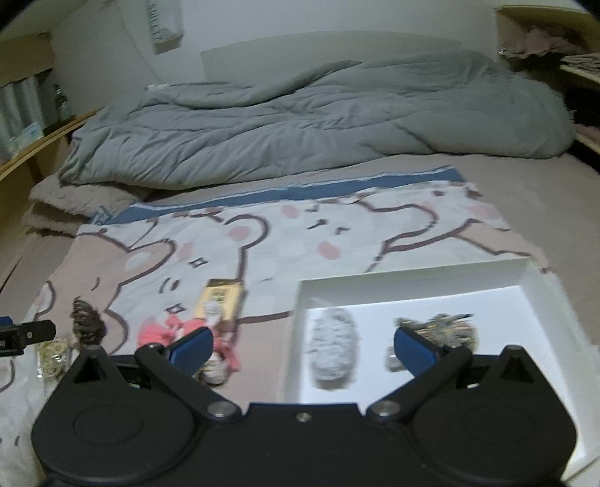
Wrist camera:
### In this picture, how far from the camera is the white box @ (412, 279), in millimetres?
320

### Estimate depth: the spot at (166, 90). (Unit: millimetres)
806

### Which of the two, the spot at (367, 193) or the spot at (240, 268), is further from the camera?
spot at (367, 193)

